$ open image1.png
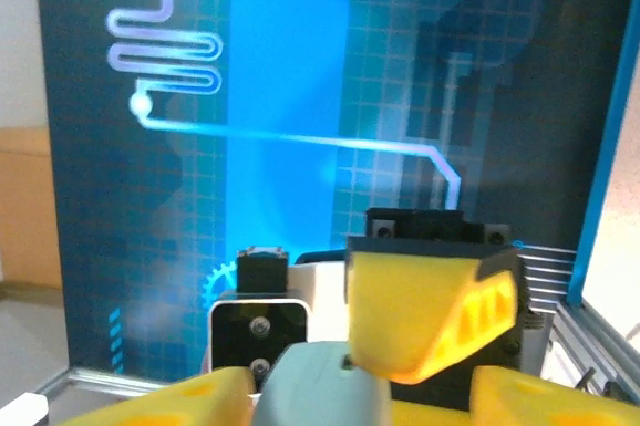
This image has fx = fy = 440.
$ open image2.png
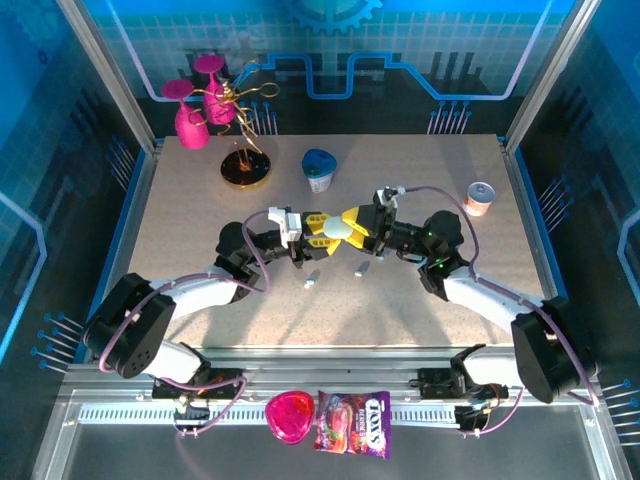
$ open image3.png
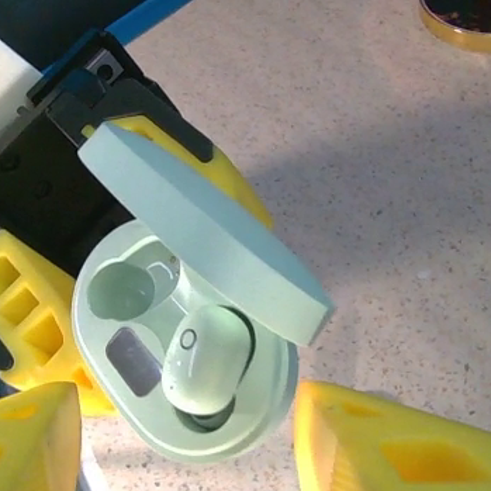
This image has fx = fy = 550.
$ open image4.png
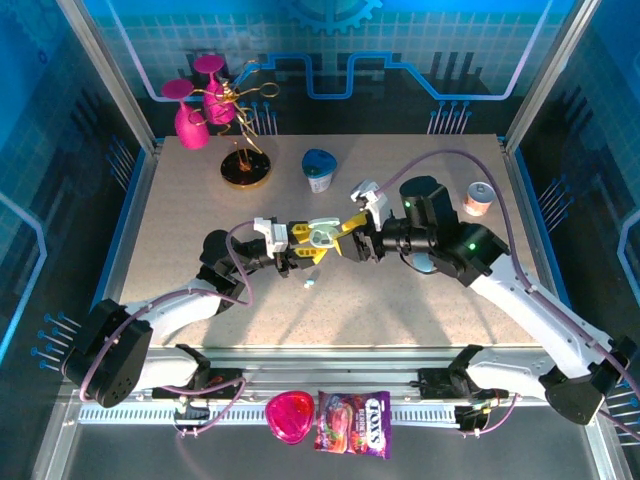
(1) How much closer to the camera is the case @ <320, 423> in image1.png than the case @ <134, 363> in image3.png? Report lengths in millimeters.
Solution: 39 mm.
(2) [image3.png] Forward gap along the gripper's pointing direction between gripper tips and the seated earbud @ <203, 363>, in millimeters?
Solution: 13 mm.
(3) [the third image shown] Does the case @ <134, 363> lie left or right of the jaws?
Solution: Left.
